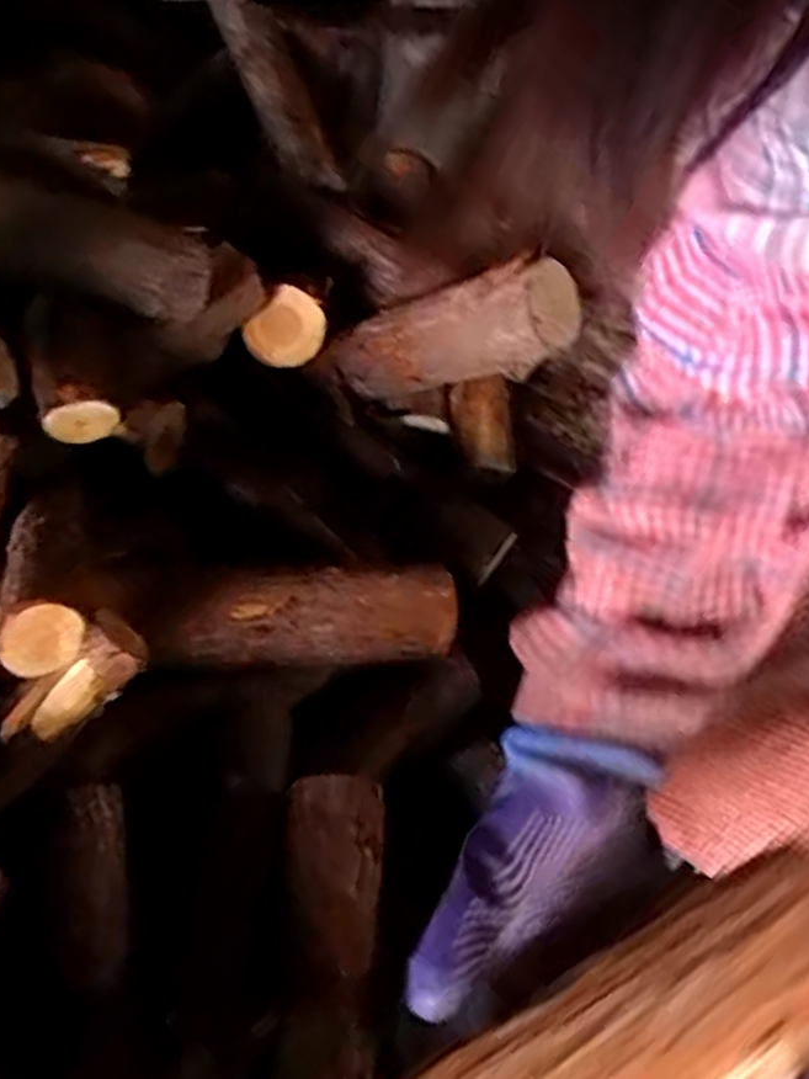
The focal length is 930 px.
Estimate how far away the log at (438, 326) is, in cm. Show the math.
Edge pixels: (346, 382), (578, 292)
True span ≈ 32.3 cm
Span in pixels = √((578 - 346)² + (382 - 292)²) = 249 px
Depth = focal length × true span / span in pixels = 930 × 32.3 / 249 = 120.6 cm
